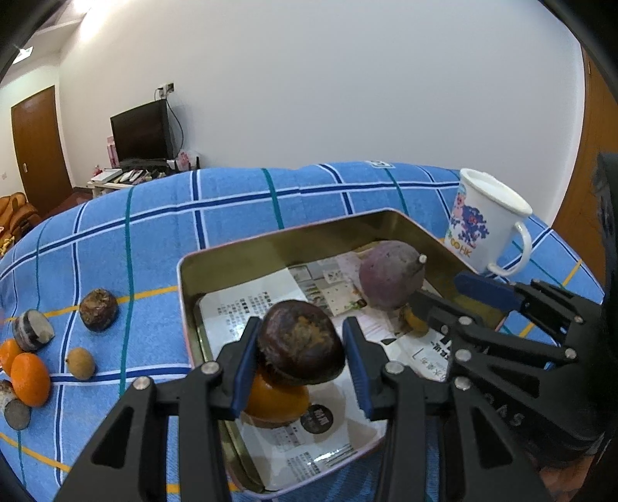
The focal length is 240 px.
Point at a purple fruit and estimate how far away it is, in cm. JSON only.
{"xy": [391, 272], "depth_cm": 15.5}
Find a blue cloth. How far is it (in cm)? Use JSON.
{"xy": [123, 243], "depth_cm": 18.5}
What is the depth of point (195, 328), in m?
0.150
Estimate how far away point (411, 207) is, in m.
0.267
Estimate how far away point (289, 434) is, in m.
0.108
